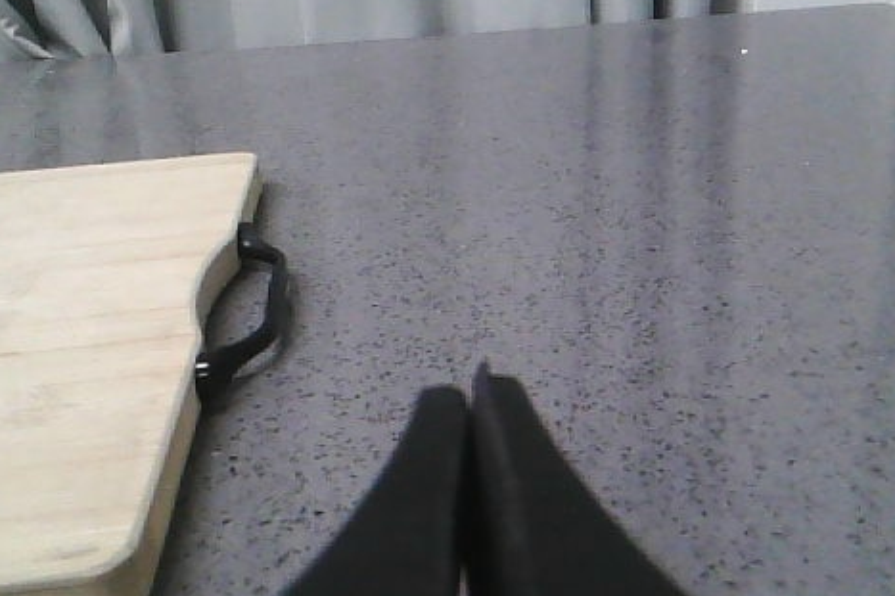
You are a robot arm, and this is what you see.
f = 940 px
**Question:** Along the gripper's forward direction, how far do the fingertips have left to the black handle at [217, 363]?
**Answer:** About 0.155 metres, forward only.

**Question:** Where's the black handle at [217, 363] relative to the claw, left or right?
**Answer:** I'd say left.

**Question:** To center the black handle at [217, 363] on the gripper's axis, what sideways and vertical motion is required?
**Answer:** It's 0.079 metres left and 0.080 metres down.

